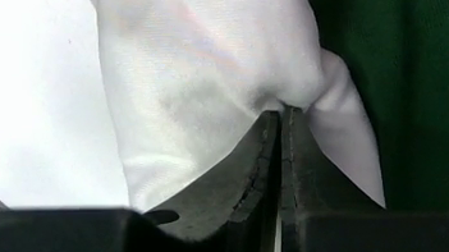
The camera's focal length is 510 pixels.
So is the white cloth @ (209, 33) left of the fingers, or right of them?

Left.

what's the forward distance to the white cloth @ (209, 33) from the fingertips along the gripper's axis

12 mm.

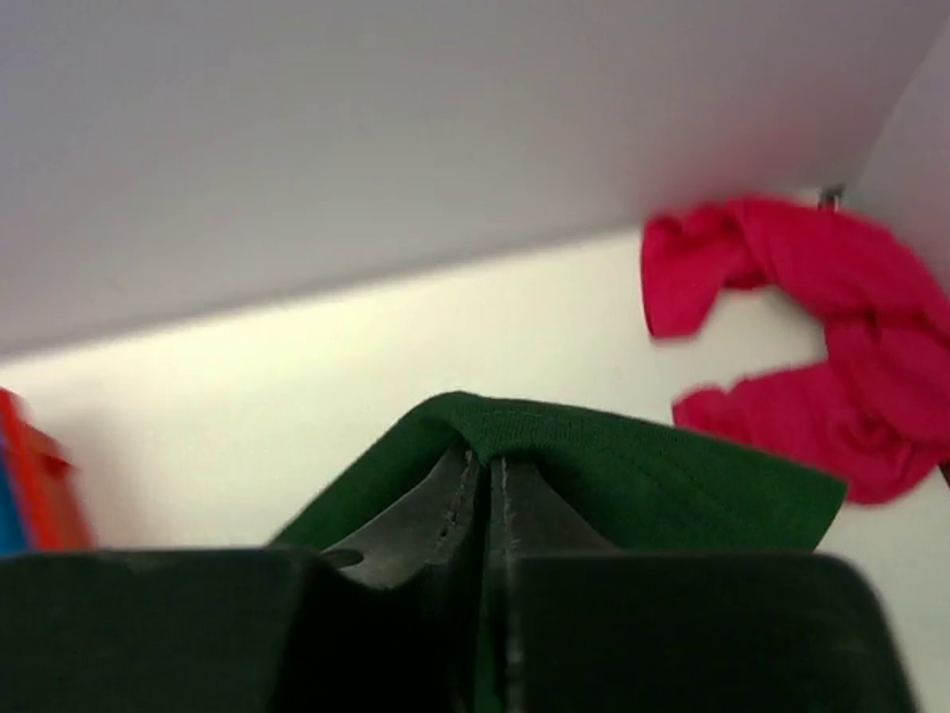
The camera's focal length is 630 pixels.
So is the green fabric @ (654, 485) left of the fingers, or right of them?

Right.

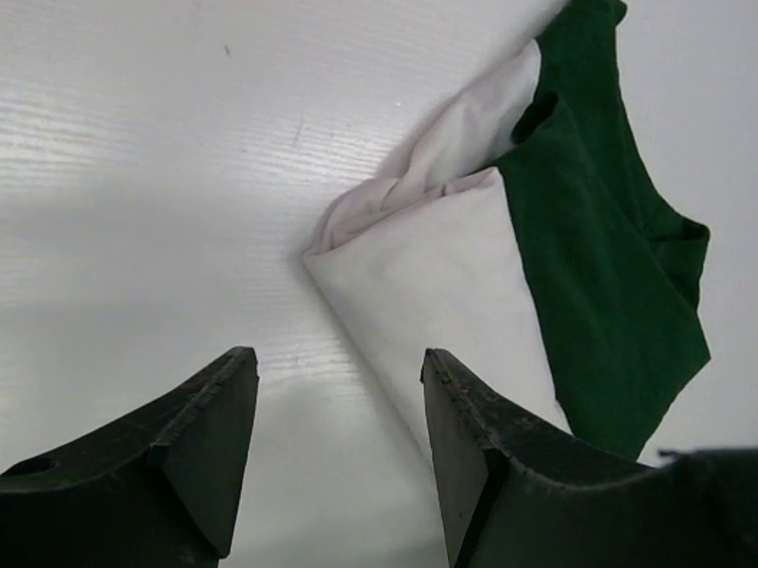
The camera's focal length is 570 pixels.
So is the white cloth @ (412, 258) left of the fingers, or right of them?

Right.

